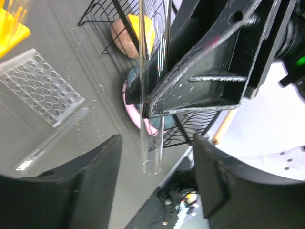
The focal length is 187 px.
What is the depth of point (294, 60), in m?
0.208
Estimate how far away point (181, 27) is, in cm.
13.4
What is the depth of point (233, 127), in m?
0.724
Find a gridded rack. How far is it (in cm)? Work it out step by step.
Location: (40, 85)
Endpoints: (24, 101), (54, 70)
Size in pixels = sqrt((54 - 24)^2 + (101 - 70)^2) = 43 px
True size: about 8.3 cm
Distance from the camera = focal length * true size / size in pixels = 187 * 8.3 / 43 = 36.1 cm
